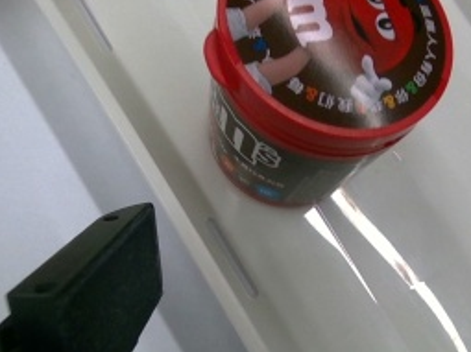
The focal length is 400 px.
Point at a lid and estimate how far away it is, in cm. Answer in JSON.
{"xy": [335, 46], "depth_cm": 9.7}
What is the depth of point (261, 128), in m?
0.103
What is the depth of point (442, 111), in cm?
19.6
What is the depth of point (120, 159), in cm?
15.7
